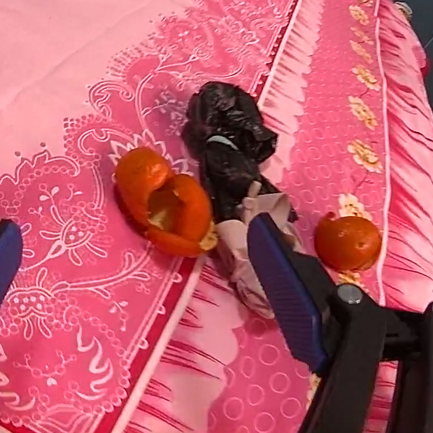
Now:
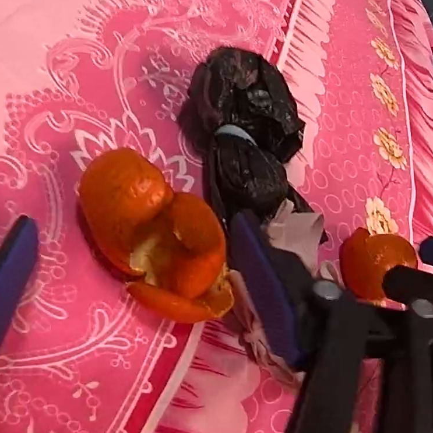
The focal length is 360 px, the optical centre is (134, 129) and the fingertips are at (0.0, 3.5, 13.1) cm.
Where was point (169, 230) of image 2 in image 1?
[172, 193]
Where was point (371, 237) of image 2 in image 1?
[336, 219]
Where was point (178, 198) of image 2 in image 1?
[177, 175]
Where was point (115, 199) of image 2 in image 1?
[137, 177]
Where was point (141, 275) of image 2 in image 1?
[156, 226]
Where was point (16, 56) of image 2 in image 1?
[66, 93]
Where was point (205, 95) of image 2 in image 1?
[197, 115]
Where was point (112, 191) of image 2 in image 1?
[135, 172]
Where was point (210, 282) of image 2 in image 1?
[201, 229]
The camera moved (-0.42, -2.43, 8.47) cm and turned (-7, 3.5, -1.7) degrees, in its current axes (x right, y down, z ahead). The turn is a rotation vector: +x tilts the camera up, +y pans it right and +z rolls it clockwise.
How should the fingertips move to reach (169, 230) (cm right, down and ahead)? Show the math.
Same point in image 1: (172, 193)
Lens distortion: small
Corrected for the turn = (172, 193) rotated by (7, -3.5, 1.7) degrees = (148, 149)
Shift in y = 149 − 230 = -81 px
Pixels from centre = 149 − 129 = 20 px
Depth = (focal length × move down − pixels from centre × move ahead) / shift = (360 × (-2.43) − 20 × 8.47) / (-81) = (-874.8 − 169.4) / (-81) = -1044.2 / (-81) = 12.9 cm
Right of the camera = (x − centre x) × depth / focal length = (169 − 134) × 12.9 / 360 = 1.3 cm
Down from the camera = (y − centre y) × depth / focal length = (230 − 129) × 12.9 / 360 = 3.6 cm
Offset = (right, down, depth) − fingertips = (1.3, 3.6, 12.9) − (0.0, 3.5, 13.1) = (1.3, 0.1, -0.2) cm
Would the fingertips close on that exact spot? yes
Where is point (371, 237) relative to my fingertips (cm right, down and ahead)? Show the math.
Same point in image 1: (336, 219)
Lens distortion: too large to triangulate
Depth by eye ≈ 18.7 cm
Right of the camera ≈ 15.3 cm
Down from the camera ≈ 7.0 cm
Offset = (right, down, depth) − fingertips = (15.3, 7.0, 18.7) − (0.0, 3.5, 13.1) = (15.3, 3.5, 5.6) cm
Would the fingertips close on that exact spot? no
